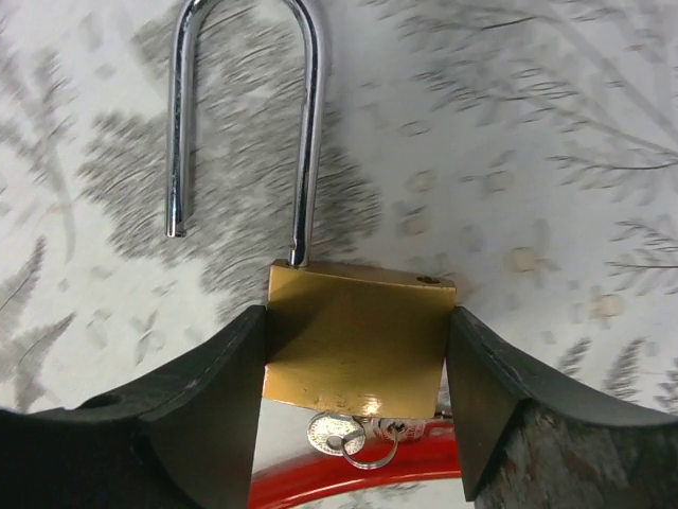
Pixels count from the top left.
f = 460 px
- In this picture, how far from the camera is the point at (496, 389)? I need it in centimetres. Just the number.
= 8.6
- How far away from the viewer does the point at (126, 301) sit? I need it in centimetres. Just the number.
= 16.1
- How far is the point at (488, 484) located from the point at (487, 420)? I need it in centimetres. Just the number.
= 1.3
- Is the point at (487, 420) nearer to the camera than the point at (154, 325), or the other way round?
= point at (487, 420)
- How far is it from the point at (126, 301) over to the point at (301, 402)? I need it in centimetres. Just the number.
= 7.0
